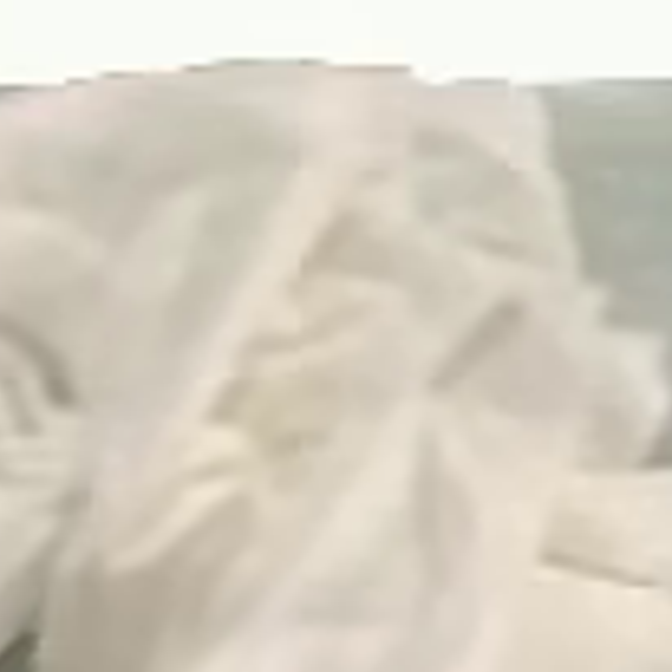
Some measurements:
Is the surface at (414,9) at less than 88 cm from the camera? (Y/N) Y
Is the surface at (61,146) at less than 80 cm from the camera? (Y/N) Y
Is the surface at (9,101) at less than 60 cm from the camera? (Y/N) Y
Is the surface at (629,544) at less than 80 cm from the camera? (Y/N) Y
Is the surface at (577,662) at less than 73 cm from the camera? (Y/N) Y
Is the surface at (544,48) at less than 30 cm from the camera? (Y/N) N
Depth reading at the surface at (35,303)? 37.2 cm
How far does the surface at (577,662) sit from the surface at (35,303)? 16.3 cm
